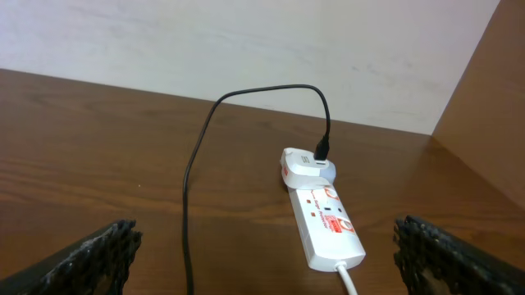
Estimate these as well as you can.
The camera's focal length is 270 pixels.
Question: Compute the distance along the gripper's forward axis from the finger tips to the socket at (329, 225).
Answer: roughly 17.1 centimeters

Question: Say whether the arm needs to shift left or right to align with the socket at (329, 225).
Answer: right

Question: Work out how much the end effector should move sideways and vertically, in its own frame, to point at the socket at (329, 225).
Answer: right 7.9 centimeters; down 14.1 centimeters

